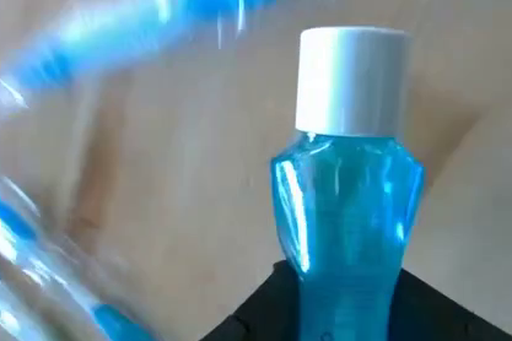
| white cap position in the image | (352, 84) |
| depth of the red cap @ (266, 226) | Not visible |
